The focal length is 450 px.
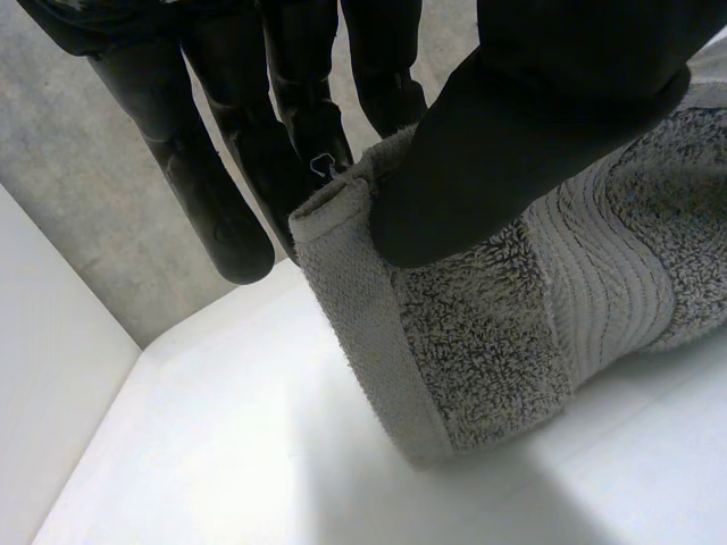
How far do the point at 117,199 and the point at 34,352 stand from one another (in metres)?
0.24

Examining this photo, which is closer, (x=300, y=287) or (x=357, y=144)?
(x=300, y=287)

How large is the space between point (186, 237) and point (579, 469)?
59.1 centimetres

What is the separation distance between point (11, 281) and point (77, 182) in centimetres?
16.8

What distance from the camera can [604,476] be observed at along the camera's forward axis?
0.15 metres

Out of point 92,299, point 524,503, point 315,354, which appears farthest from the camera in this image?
point 92,299

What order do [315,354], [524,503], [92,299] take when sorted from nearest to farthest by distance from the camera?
[524,503] < [315,354] < [92,299]

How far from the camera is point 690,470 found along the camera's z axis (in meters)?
0.14

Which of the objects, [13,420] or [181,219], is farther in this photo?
[181,219]

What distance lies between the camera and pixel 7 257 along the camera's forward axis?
1.613ft

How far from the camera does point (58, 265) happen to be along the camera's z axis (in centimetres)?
57.2

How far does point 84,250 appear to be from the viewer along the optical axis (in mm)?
608

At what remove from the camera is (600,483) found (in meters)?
0.15

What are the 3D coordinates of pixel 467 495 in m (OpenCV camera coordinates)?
(0.039, 0.084, 0.170)

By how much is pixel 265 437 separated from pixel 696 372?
0.23m

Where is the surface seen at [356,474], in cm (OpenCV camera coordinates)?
(-0.4, 9.3, 21.0)

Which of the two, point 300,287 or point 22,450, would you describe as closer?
point 22,450

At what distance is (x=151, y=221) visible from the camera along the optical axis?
617 millimetres

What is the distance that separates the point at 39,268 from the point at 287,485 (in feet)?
1.58

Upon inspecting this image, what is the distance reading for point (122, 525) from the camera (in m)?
0.28

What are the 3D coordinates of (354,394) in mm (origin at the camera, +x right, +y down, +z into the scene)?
(-6, 71, 266)

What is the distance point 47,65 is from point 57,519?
514mm

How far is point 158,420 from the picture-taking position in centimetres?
38.8
